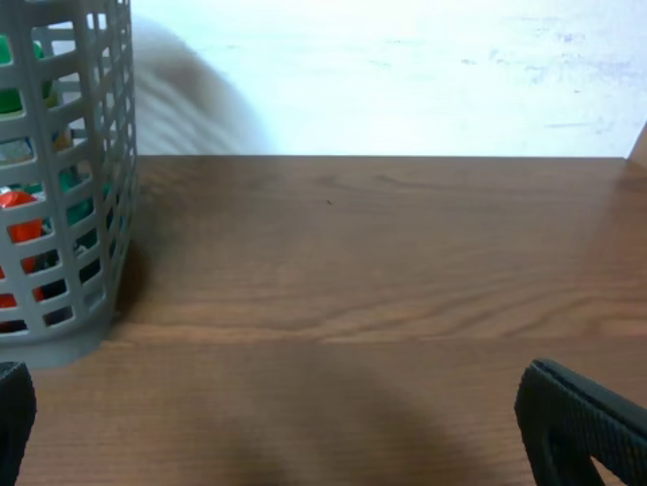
point 399,239 depth from viewpoint: 45.9 cm
point 632,130 depth estimate: 66.6 cm
which nearer point 313,42 vs point 382,353: Point 382,353
point-to-point distance point 581,188–point 313,42: 38.8 cm
lens-to-point 299,293 distance: 37.7 cm
direct distance point 632,130–point 399,239: 44.6 cm
point 382,353–point 347,448 distance: 8.3 cm
